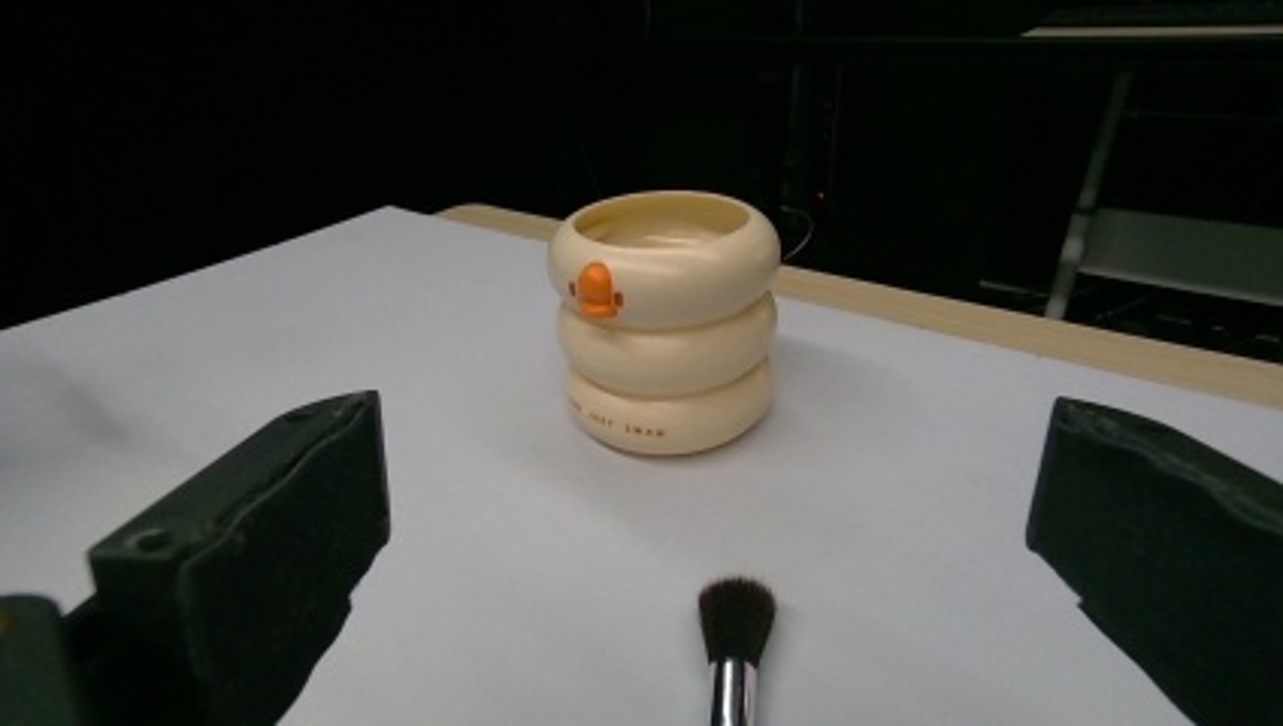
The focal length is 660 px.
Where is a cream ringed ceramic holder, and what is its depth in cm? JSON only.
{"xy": [661, 255], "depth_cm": 25.7}
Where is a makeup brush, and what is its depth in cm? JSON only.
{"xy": [736, 600], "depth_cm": 21.0}
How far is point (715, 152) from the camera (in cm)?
146.5
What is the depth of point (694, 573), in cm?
23.9
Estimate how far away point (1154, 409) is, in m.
0.301
